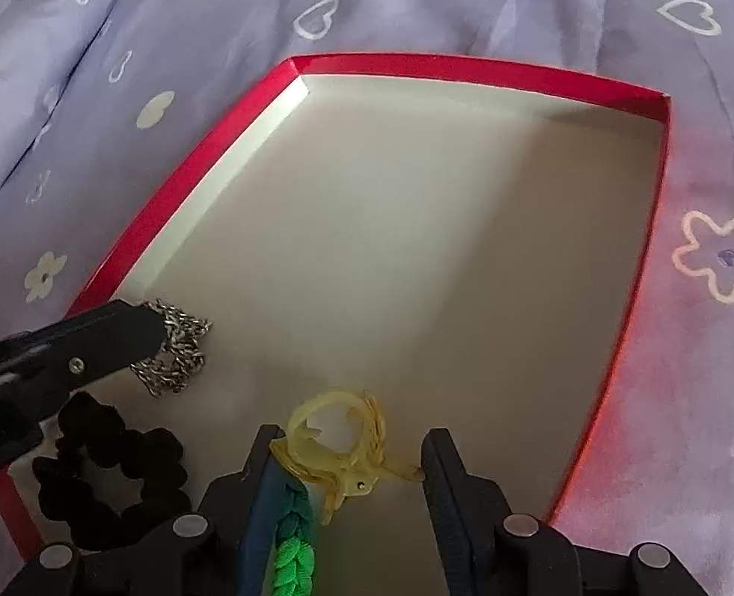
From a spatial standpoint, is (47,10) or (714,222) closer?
(714,222)

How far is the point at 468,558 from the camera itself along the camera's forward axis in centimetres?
7.2

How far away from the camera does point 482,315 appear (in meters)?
0.153

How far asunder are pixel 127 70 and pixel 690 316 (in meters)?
0.481

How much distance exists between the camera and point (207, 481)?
14.9 cm

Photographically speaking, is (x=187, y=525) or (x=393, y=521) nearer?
(x=187, y=525)

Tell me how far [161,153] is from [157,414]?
19.1 centimetres

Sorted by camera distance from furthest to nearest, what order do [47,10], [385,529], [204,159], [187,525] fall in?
[47,10], [204,159], [385,529], [187,525]

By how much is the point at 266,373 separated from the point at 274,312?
0.088ft

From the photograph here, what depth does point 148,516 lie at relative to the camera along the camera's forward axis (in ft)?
0.443

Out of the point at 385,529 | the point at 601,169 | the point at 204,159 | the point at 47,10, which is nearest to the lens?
the point at 385,529

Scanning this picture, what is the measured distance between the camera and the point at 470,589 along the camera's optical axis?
67 millimetres

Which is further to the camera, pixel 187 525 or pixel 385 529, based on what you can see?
pixel 385 529

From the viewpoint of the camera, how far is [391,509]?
126 mm

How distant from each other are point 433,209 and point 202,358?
0.113m

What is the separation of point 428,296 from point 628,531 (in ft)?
0.340

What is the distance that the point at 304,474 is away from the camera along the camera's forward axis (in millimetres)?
106

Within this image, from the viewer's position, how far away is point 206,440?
0.159 m

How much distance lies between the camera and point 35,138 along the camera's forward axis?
42.2cm

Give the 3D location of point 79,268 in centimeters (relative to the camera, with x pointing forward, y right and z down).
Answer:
(24.8, -18.0, -2.0)

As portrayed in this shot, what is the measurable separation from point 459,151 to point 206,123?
17.8 centimetres

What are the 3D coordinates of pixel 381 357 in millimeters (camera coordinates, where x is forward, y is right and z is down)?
(157, 5, 20)

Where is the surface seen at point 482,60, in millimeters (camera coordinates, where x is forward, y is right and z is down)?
(192, 55, -112)
